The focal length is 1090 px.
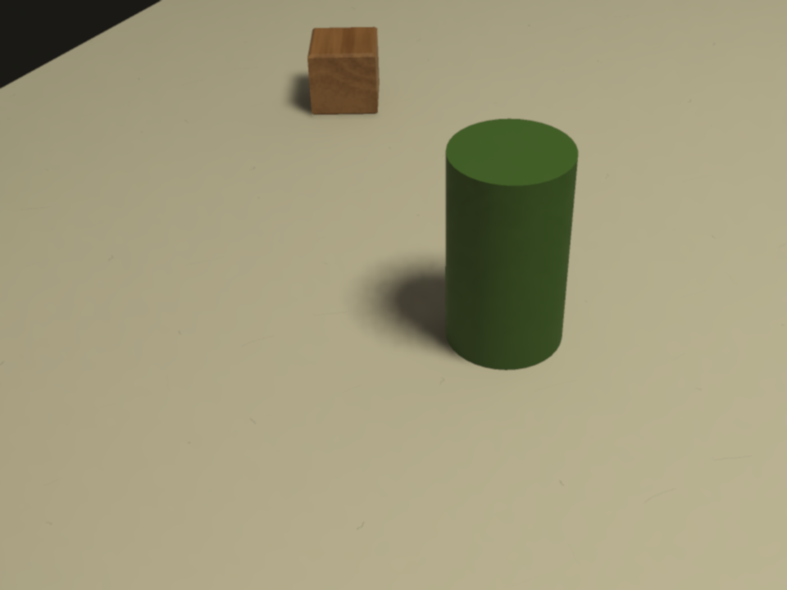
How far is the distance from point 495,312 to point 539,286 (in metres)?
0.019

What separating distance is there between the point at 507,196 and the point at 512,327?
57 millimetres

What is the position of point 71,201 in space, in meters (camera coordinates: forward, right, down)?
(0.516, -0.153, -0.044)

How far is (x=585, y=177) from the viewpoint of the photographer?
0.521 m

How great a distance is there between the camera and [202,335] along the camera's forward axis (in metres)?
0.435

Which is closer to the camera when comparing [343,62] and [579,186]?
[579,186]

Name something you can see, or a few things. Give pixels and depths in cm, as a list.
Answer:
- cylinder (507, 241): 37.7 cm

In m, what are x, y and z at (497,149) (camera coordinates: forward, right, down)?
(0.382, 0.036, -0.051)

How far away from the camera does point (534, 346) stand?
0.409 metres

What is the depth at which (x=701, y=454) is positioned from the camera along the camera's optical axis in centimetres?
37.6

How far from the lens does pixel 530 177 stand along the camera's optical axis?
36.7 centimetres

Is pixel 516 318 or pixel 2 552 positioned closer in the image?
pixel 2 552

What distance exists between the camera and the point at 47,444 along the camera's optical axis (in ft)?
1.275

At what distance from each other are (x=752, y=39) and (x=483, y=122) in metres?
0.309

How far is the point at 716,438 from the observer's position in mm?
382

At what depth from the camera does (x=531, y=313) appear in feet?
1.306

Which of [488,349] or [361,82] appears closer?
[488,349]

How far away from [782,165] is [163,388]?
313mm
